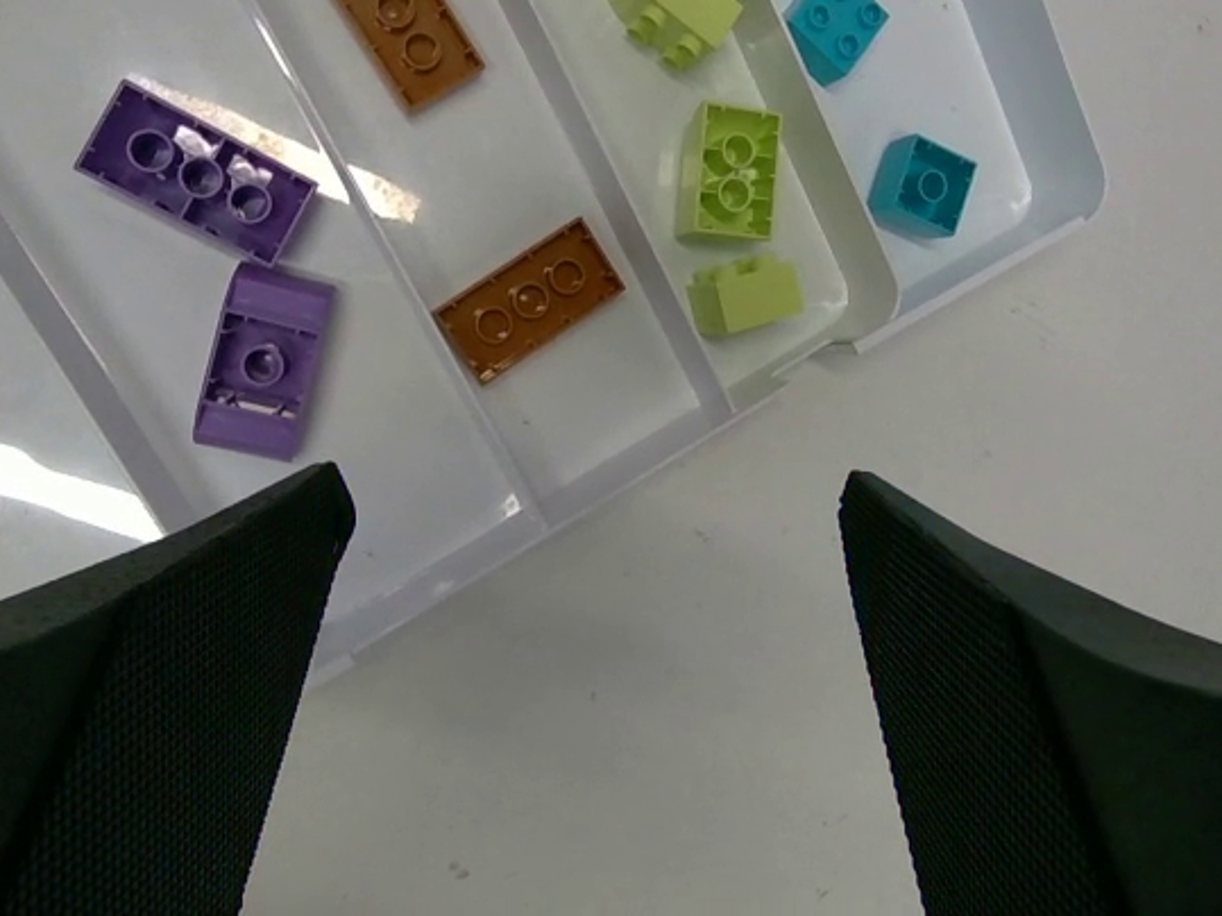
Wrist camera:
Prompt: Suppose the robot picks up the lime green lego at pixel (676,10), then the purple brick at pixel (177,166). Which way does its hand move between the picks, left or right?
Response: left

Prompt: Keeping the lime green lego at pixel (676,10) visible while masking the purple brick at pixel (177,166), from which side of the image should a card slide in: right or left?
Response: left

